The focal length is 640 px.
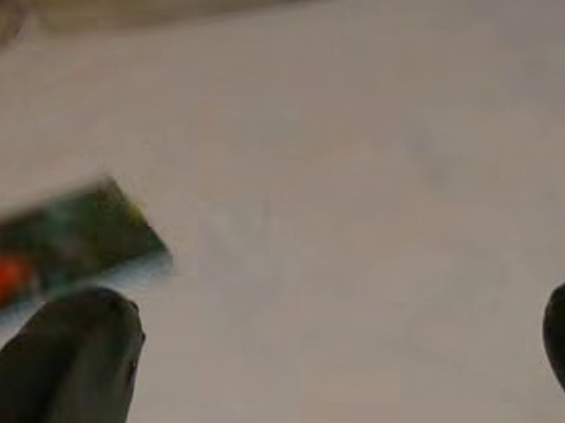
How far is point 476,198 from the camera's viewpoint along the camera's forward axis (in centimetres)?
45.1

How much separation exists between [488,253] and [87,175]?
36.0cm

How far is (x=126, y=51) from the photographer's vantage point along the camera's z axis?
0.963 meters

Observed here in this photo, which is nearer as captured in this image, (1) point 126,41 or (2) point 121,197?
(2) point 121,197

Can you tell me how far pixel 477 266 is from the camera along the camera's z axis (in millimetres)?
378

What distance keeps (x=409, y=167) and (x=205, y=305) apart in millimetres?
214

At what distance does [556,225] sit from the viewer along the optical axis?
406mm

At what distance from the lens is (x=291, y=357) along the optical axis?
0.329 metres

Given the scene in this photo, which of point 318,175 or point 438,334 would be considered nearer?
point 438,334

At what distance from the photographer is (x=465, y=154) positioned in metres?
0.514

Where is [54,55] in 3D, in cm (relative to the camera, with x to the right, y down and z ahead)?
(-34.5, -23.3, 100.5)

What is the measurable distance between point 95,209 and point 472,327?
301 millimetres

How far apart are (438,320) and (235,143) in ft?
1.018

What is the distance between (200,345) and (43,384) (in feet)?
0.933

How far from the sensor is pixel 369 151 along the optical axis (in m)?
0.545

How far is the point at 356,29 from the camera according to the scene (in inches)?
35.20

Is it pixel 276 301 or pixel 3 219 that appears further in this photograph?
pixel 3 219

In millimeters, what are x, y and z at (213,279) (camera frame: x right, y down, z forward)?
(-43, 43, 403)

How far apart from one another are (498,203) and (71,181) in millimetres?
358

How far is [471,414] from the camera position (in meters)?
0.280

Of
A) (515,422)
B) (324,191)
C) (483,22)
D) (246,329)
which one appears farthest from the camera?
(483,22)

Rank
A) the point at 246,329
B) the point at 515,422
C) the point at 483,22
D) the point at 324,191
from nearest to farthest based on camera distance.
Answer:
the point at 515,422, the point at 246,329, the point at 324,191, the point at 483,22

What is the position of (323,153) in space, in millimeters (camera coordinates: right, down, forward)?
(35, -48, 554)
